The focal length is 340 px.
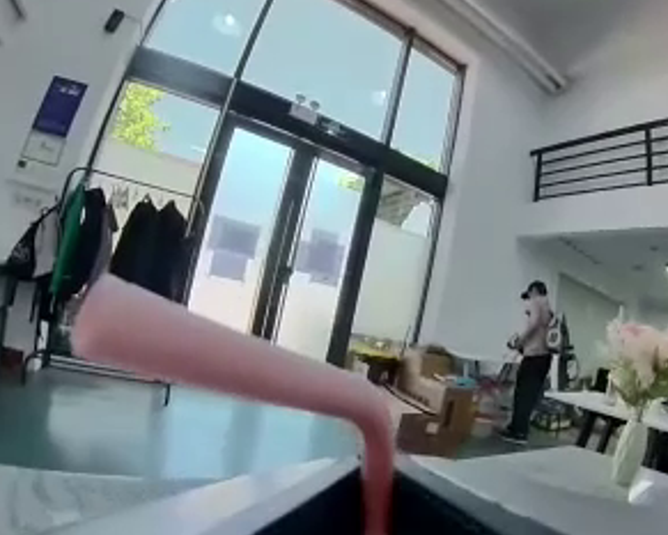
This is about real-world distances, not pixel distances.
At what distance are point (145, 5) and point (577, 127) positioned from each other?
4879mm

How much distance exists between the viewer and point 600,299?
5.38m

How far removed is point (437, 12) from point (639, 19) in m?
2.75

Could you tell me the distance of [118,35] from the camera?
2289mm

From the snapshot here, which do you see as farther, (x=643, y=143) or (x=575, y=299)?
(x=575, y=299)

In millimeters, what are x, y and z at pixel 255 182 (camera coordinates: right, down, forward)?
(-711, -770, 3117)

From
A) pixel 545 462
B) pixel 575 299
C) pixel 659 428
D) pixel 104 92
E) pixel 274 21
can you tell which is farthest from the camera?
pixel 575 299

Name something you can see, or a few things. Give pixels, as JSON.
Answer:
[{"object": "pink bendy straw", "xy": [375, 497]}]

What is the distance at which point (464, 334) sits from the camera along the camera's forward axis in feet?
12.46

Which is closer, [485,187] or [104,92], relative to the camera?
[104,92]

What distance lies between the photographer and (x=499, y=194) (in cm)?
398.4

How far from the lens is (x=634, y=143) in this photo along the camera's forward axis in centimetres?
294.6

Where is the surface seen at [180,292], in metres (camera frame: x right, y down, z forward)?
(-1.116, 0.173, 2.446)

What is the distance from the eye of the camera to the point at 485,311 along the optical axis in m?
3.91

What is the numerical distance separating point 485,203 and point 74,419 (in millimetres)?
4327

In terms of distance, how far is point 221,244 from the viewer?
9.817 ft

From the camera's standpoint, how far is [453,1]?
3.40m

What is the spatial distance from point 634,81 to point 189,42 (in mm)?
4925
